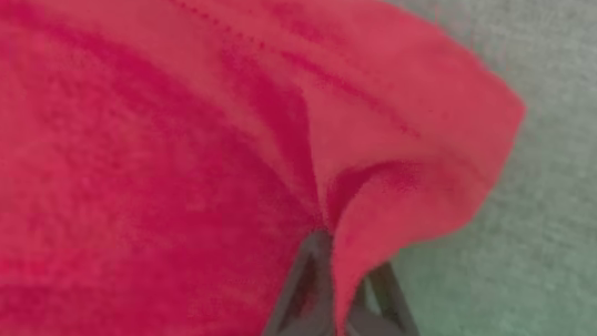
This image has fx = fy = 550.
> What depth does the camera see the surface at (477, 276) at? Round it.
around 0.13 m
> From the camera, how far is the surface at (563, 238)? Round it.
around 0.13 m
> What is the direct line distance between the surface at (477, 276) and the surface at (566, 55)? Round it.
around 0.06 m
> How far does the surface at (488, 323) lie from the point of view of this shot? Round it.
around 0.12 m
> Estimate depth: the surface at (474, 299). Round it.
around 0.13 m
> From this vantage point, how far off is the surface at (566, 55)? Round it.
around 0.13 m
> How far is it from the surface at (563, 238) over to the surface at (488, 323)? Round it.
around 0.03 m
